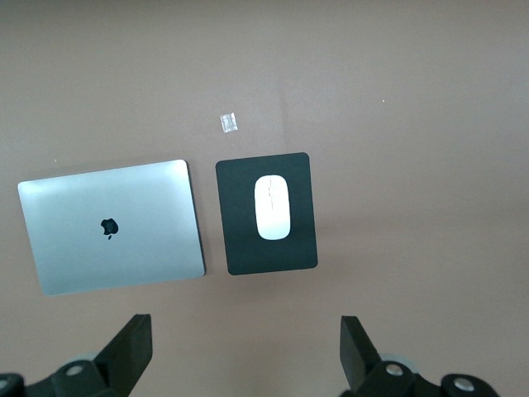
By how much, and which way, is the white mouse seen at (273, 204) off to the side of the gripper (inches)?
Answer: Roughly 0.8 in right.
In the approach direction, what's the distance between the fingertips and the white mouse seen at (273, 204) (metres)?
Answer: 0.406 m or so.
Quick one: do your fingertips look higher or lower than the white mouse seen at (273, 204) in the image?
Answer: The fingertips are lower in the image.
